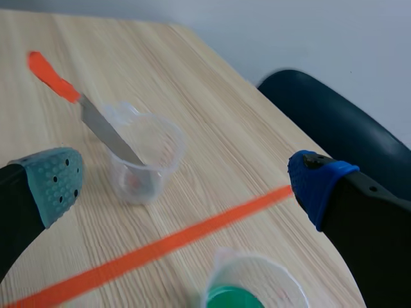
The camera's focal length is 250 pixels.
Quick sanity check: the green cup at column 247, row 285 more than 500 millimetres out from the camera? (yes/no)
No
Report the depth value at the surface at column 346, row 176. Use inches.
3.2 inches from the camera.
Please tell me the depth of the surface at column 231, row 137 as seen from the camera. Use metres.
That's 0.481 metres.
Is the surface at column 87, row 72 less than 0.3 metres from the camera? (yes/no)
No
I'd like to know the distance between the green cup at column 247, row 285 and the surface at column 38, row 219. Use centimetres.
My estimate is 20.8 centimetres.
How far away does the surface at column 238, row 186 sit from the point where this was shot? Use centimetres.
That's 39.7 centimetres.
